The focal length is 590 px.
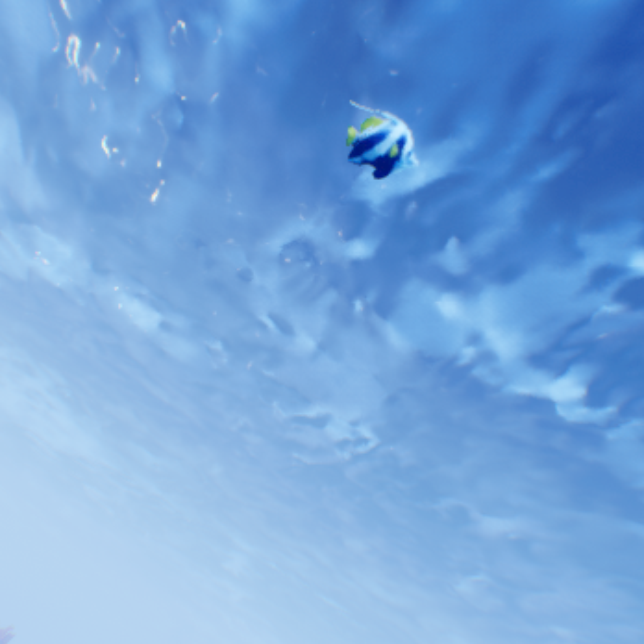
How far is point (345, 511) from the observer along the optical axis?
77.3ft

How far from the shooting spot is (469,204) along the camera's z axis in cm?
1023

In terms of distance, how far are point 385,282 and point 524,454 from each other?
5996 millimetres

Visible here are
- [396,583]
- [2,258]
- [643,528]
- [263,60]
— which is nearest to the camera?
[263,60]

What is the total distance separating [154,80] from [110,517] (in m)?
41.8

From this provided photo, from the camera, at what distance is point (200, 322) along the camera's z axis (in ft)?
58.7

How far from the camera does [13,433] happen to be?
136 feet

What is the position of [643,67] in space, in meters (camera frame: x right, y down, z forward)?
(4.18, -3.32, 7.35)

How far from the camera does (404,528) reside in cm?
2207

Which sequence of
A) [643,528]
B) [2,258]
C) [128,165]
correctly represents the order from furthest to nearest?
1. [2,258]
2. [643,528]
3. [128,165]

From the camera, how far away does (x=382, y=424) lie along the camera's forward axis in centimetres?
1737

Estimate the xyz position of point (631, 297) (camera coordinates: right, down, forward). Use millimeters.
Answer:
(5310, -471, 10171)

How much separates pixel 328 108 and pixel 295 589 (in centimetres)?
3183

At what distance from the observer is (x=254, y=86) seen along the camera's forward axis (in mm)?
10374

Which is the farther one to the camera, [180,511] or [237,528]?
[180,511]

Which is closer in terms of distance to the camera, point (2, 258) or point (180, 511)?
point (2, 258)

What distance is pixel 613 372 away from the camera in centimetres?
1172

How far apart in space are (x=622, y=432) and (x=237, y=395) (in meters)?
11.9

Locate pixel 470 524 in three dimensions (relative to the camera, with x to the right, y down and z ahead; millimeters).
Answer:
(4646, 6191, 19415)

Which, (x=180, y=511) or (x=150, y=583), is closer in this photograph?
(x=180, y=511)

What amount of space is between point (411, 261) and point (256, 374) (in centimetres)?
827

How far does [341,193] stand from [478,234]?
108 inches

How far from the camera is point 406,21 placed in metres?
8.24
